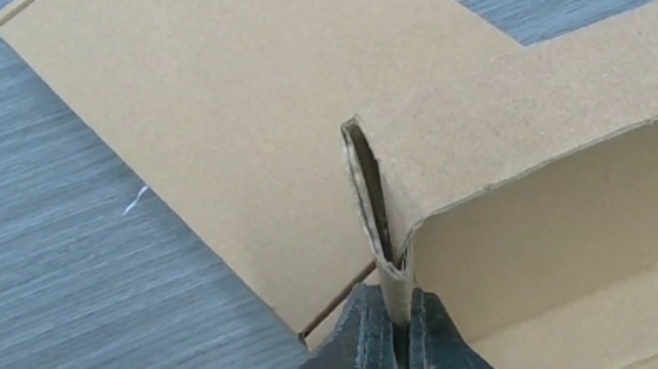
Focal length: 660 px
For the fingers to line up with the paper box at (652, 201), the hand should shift 2.8 inches to the right.
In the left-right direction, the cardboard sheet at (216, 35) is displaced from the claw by 2.9 inches to the left.
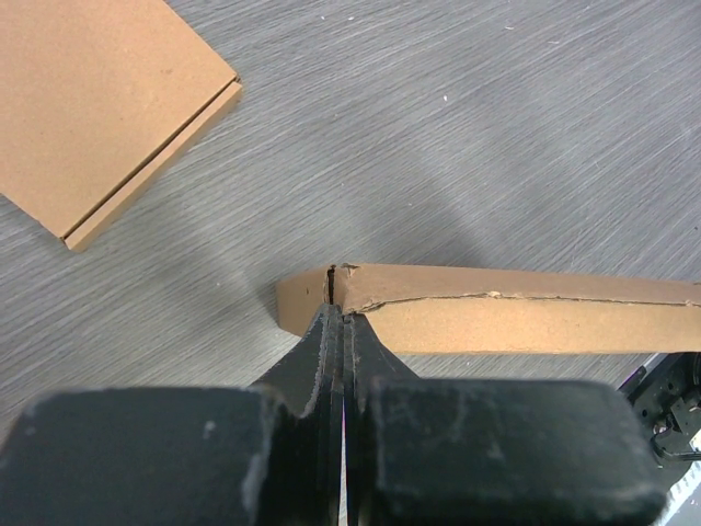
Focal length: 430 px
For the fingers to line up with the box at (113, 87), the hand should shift 4.8 inches to the left.
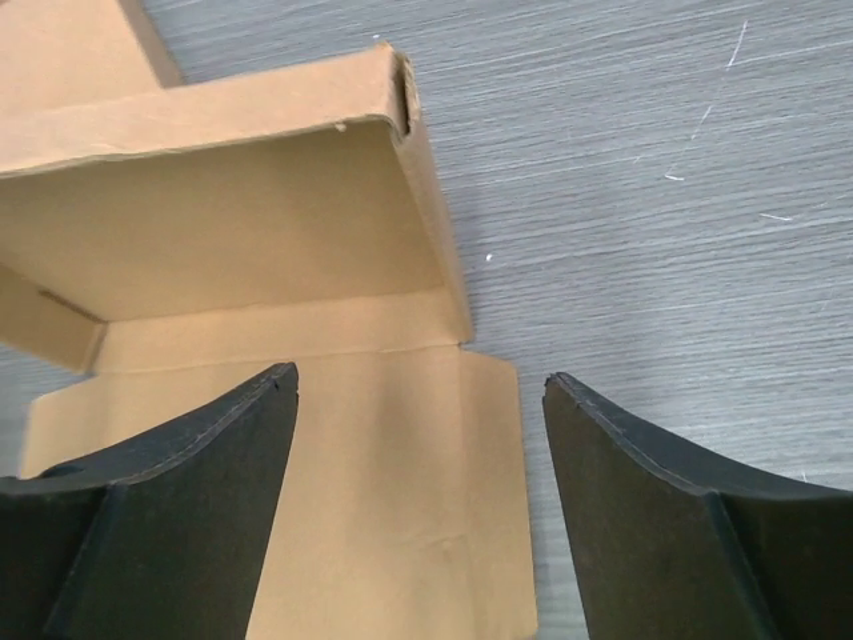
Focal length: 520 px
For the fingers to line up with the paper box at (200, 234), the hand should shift 3.3 inches to the left.
